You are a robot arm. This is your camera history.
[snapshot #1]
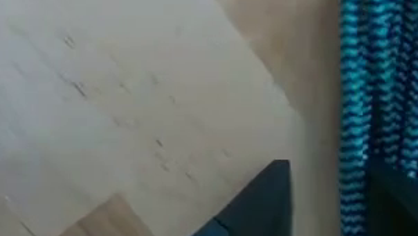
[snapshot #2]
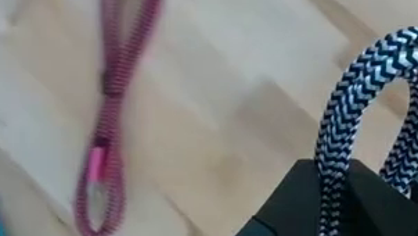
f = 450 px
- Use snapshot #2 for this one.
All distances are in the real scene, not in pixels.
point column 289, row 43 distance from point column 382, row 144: 74mm
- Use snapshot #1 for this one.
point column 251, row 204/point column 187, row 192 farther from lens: Point column 187, row 192
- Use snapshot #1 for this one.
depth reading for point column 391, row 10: 94mm
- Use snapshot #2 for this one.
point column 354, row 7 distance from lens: 228mm
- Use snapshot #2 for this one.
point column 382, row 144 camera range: 231mm
